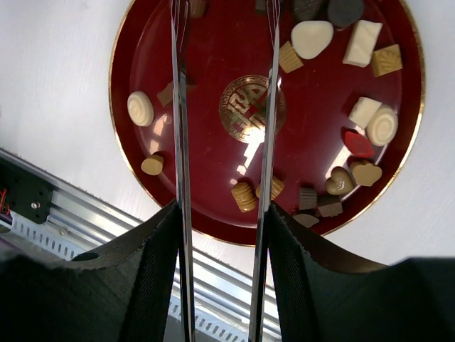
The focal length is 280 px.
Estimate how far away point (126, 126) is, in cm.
31.3
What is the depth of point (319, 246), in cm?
8.5
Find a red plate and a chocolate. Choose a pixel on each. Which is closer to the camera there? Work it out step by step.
Red plate: pixel (229, 48), depth ~ 27.2 cm
Chocolate: pixel (345, 12), depth ~ 23.1 cm
Compare the depths: 23.1 < 27.2
Closer: chocolate
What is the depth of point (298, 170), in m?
0.299
